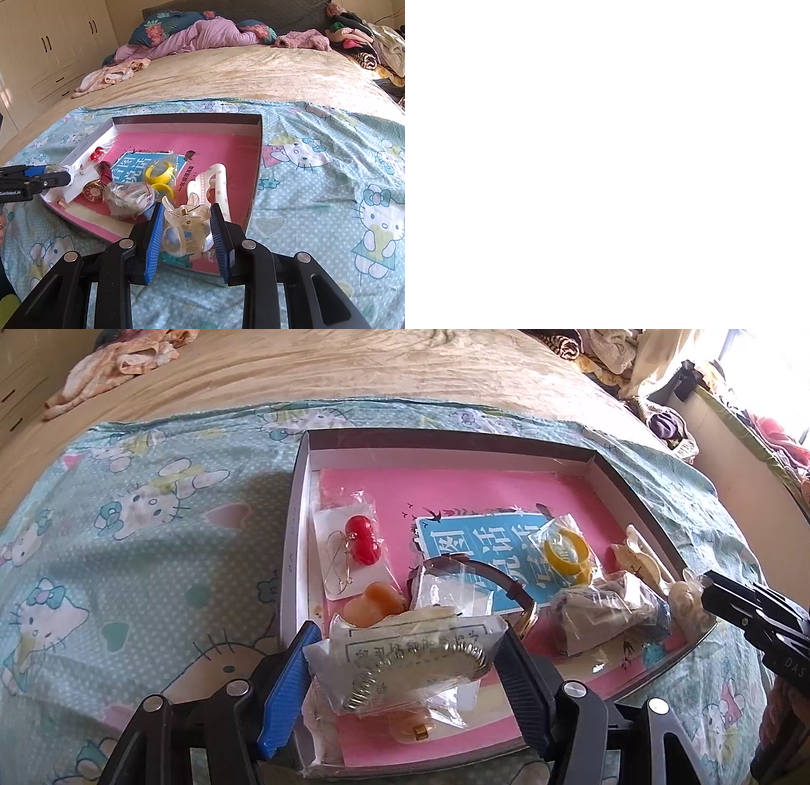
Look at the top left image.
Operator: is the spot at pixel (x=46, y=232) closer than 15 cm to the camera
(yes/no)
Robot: No
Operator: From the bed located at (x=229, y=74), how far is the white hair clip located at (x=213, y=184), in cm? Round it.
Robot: Roughly 51 cm
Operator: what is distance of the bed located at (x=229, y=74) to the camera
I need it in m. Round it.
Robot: Roughly 0.57 m
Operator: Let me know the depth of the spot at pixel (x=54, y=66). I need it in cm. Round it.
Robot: Roughly 145 cm
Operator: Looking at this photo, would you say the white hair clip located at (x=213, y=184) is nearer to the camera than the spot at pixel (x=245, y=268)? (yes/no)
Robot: No
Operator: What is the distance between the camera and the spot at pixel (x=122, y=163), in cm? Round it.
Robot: Roughly 28 cm
